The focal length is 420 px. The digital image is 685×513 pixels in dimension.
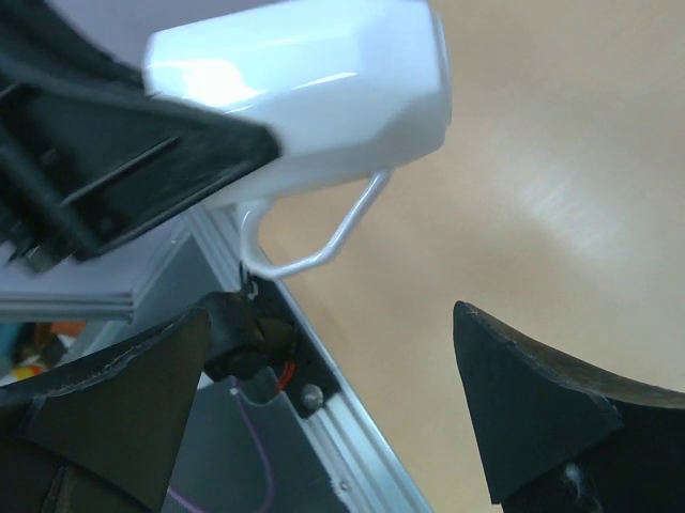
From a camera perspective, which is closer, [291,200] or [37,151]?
[37,151]

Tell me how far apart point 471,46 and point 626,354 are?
1.144 feet

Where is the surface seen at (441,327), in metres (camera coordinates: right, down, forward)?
(0.102, 0.072, 0.445)

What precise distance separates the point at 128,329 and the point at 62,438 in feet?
2.494

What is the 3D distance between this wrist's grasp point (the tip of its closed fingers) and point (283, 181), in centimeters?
6.1

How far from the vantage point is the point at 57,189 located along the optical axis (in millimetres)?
156

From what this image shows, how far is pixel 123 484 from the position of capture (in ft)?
0.302

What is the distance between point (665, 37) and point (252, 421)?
0.616m

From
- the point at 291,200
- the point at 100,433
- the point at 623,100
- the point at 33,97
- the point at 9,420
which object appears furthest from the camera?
the point at 291,200

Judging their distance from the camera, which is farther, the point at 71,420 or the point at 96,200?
the point at 96,200

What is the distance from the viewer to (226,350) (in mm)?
422

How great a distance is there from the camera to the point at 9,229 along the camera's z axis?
157 millimetres

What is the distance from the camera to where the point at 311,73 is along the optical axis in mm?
150

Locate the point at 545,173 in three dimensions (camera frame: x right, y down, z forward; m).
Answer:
(0.195, -0.084, 0.407)

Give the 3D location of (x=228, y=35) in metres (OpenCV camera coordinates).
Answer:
(-0.043, -0.083, 0.154)

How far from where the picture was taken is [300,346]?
533 mm

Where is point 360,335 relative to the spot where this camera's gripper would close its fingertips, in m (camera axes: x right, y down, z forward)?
(0.023, 0.069, 0.347)

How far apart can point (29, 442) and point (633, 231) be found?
0.427m

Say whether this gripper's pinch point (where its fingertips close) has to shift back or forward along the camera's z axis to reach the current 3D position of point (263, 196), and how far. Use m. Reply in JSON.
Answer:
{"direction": "forward", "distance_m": 0.031}

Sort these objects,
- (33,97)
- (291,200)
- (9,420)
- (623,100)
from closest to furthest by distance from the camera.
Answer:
(9,420), (33,97), (623,100), (291,200)

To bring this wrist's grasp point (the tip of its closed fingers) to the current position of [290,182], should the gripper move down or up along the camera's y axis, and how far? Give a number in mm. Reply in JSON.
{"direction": "up", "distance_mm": 51}

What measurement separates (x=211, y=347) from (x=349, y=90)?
13.12 inches

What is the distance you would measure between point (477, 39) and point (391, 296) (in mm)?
300

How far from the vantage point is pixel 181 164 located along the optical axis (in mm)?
162

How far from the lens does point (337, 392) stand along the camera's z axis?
503 mm

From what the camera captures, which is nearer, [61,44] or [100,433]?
[100,433]

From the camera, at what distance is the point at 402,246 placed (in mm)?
479
